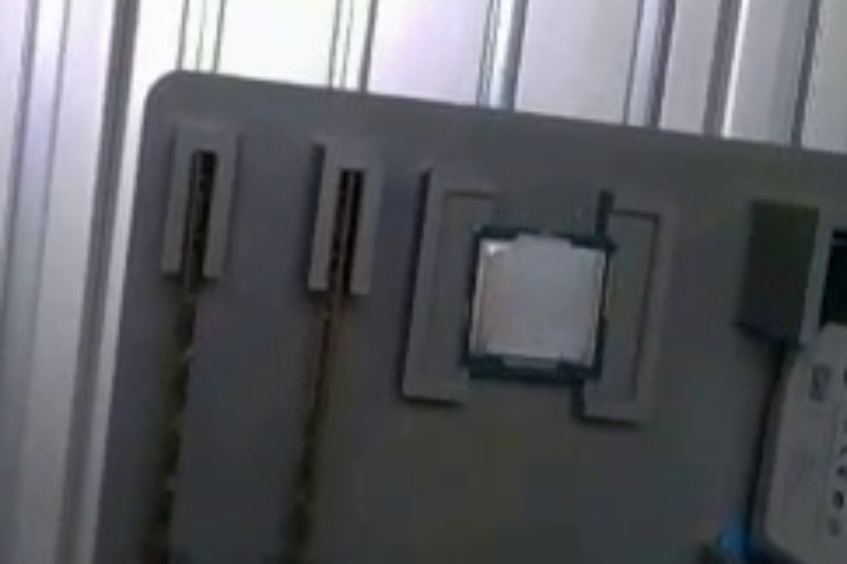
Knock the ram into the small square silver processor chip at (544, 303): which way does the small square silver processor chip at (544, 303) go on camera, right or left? Right
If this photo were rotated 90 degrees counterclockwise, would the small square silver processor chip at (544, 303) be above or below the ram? Above
